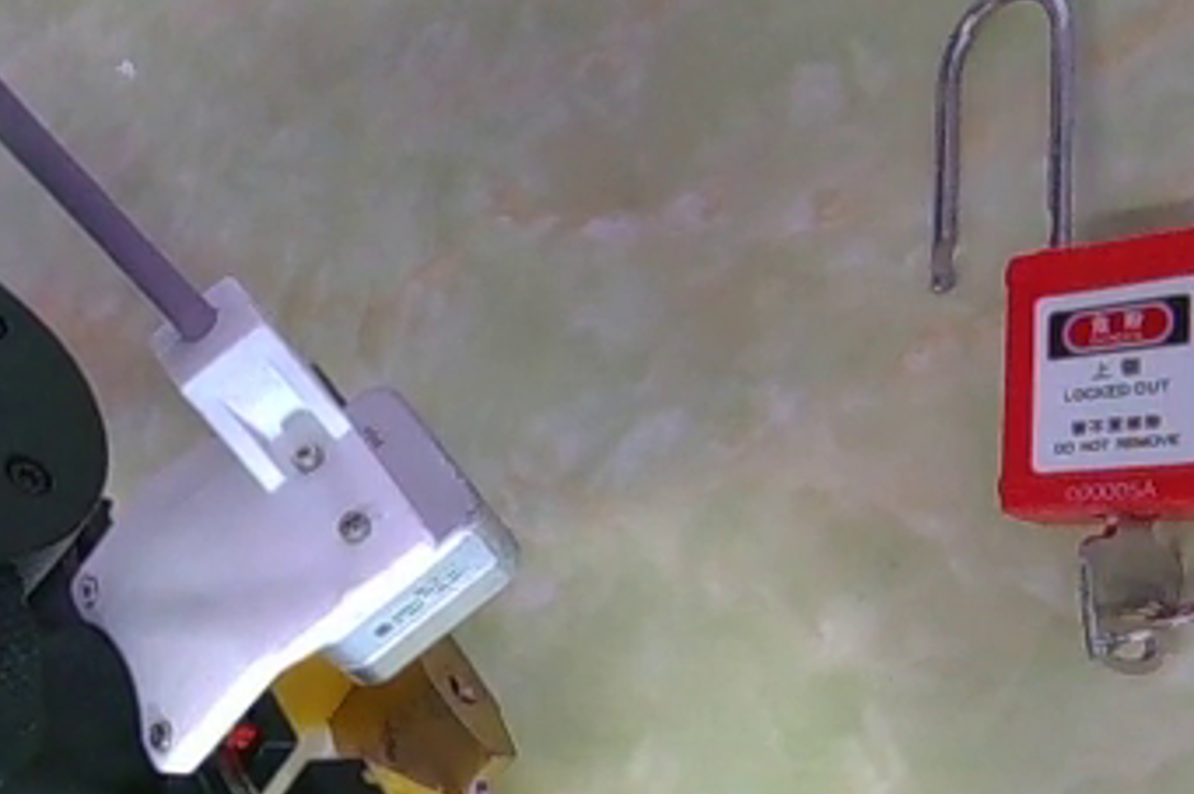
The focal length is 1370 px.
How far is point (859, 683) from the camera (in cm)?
27.1
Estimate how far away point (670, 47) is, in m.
0.317
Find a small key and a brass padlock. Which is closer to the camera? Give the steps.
Small key: pixel (1136, 592), depth ~ 23.4 cm
Brass padlock: pixel (428, 722), depth ~ 30.5 cm
Comparison: 23.4 < 30.5
Closer to the camera: small key
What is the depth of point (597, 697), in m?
0.316
